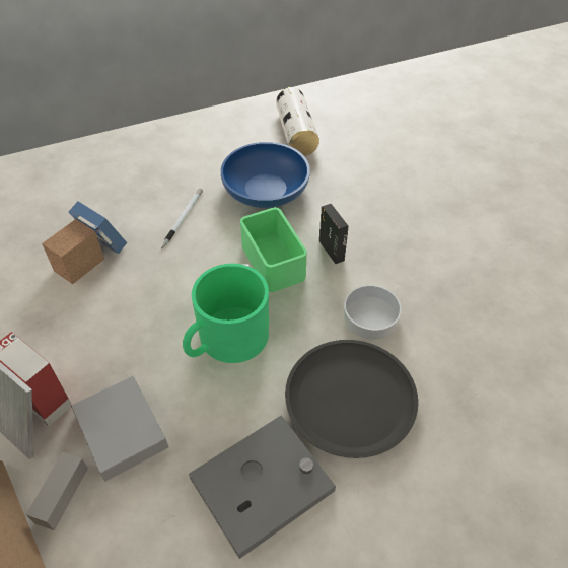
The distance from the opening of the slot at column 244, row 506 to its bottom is 1.0 cm.
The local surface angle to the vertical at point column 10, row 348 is 90°.
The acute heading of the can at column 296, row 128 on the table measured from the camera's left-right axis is 80°.
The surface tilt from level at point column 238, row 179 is 28°.
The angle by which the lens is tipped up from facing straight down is 39°.
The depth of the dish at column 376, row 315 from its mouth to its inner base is 2.1 cm.
